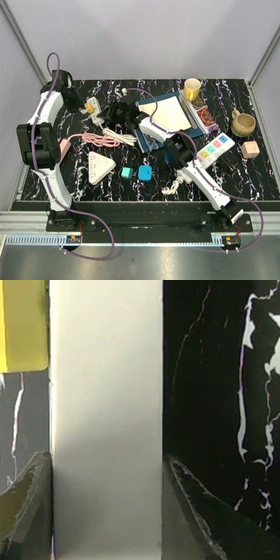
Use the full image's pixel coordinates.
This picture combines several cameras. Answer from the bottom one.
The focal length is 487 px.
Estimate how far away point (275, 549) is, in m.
0.077
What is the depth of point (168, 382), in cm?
16.2
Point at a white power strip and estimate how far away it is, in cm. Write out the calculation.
Location: (105, 285)
Edge pixels: (49, 397), (161, 395)
Span in the image = √((161 - 49)² + (397 - 395)²) = 112 px
Physical span ≈ 3.0 cm
Depth = focal length · physical span / span in the image = 487 · 3.0 / 112 = 13.0 cm
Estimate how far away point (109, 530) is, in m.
0.134
